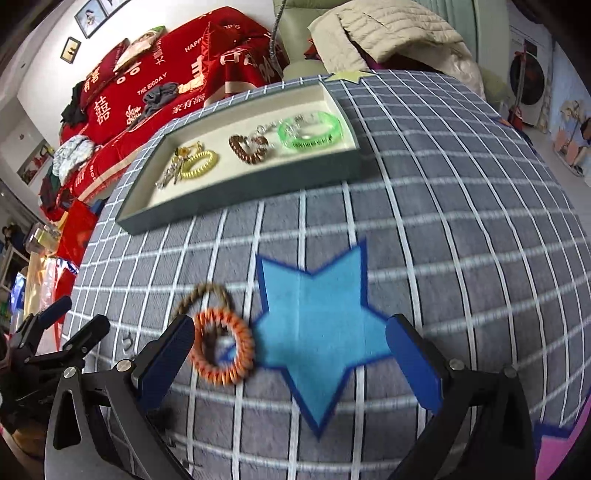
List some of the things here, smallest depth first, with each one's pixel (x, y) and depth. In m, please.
- orange coiled hair tie: [233, 373], 0.128 m
- brown braided bracelet: [200, 289], 0.174 m
- green bracelet: [288, 131], 0.239 m
- brown braided bracelet: [236, 142], 0.241 m
- shallow rectangular box: [145, 207], 0.270 m
- yellow coiled hair tie: [186, 172], 0.272 m

